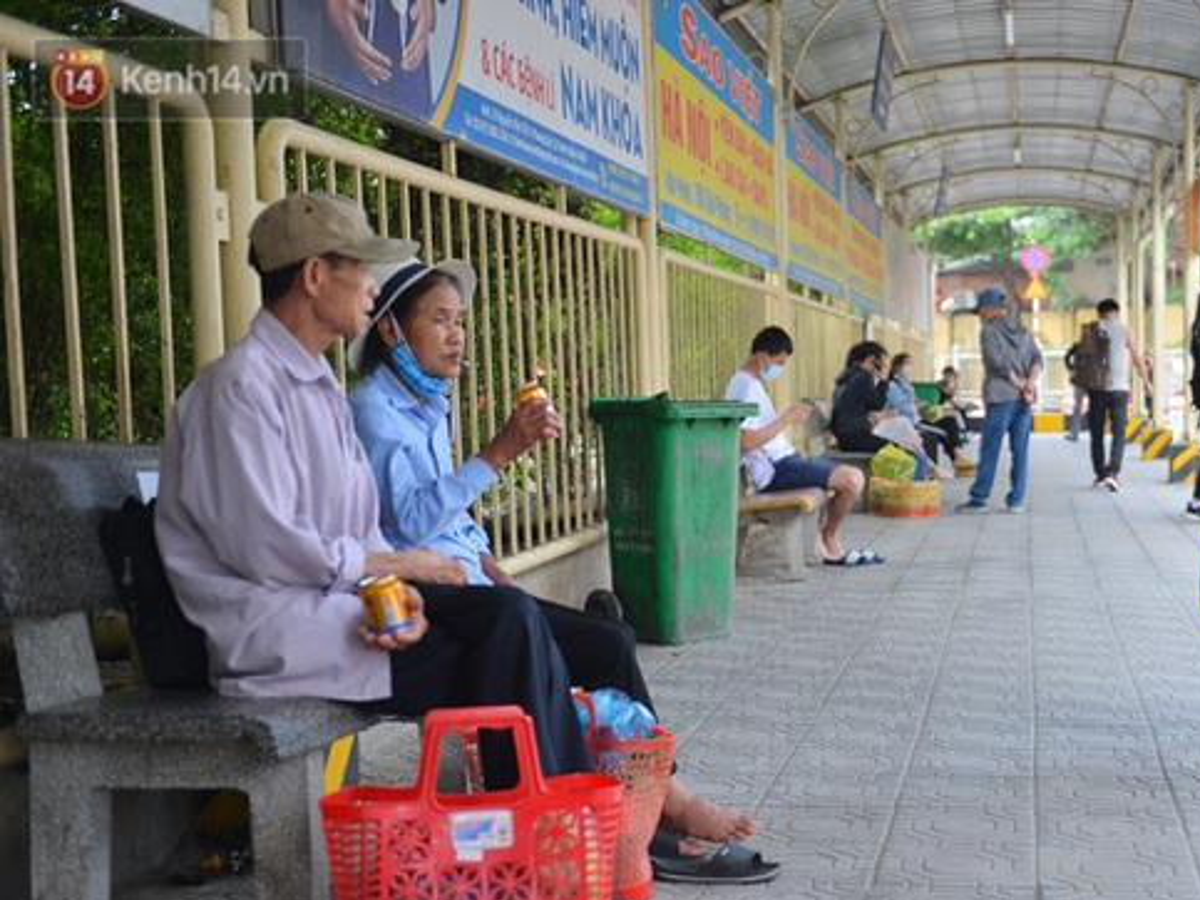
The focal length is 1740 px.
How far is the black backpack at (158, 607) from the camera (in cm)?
357.8
